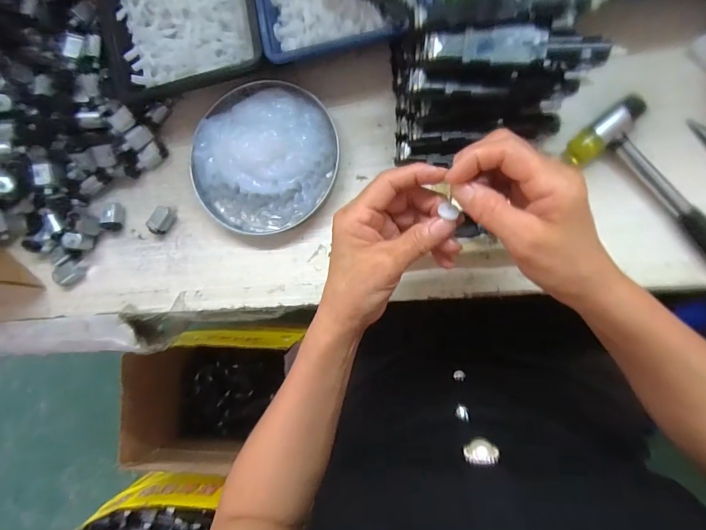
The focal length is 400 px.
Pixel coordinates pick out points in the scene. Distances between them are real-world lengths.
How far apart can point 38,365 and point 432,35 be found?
1478mm

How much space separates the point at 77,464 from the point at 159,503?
774mm

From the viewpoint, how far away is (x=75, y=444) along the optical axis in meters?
1.225

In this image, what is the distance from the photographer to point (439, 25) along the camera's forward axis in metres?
0.279

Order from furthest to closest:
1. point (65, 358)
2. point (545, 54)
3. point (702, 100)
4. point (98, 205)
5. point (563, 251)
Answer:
1. point (65, 358)
2. point (98, 205)
3. point (702, 100)
4. point (545, 54)
5. point (563, 251)

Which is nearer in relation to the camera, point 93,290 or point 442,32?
point 442,32

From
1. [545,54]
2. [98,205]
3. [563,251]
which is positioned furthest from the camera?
[98,205]

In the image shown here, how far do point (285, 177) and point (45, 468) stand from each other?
1.395 meters

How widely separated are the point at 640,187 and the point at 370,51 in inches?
10.34

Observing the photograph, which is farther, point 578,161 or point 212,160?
point 212,160

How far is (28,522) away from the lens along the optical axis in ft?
3.923

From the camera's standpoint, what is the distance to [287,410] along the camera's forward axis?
29.2cm

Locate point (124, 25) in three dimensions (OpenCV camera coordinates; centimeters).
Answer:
(-21.3, -22.3, 37.1)

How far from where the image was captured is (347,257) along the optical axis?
25.5cm

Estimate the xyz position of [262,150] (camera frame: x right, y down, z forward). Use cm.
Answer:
(-8.2, -10.4, 36.1)

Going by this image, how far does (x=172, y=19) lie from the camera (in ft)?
1.217

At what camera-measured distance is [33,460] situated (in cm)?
121.2

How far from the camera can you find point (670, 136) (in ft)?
1.103

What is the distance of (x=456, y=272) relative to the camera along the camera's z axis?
36.0 centimetres

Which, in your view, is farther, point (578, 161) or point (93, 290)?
point (93, 290)

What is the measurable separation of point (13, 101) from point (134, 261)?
0.586 feet

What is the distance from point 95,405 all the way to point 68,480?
22.7 centimetres

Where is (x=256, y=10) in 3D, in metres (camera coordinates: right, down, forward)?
(-0.083, -0.218, 0.340)
